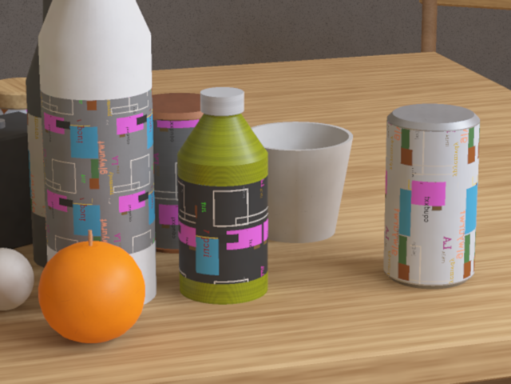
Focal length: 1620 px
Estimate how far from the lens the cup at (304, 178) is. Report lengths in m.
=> It's 1.233 m away.
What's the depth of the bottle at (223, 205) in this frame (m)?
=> It's about 1.109 m away.
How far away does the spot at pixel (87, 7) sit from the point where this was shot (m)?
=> 1.064 m or so.
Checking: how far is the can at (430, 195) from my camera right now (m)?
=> Depth: 1.134 m.
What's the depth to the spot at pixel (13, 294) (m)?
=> Close to 1.101 m.
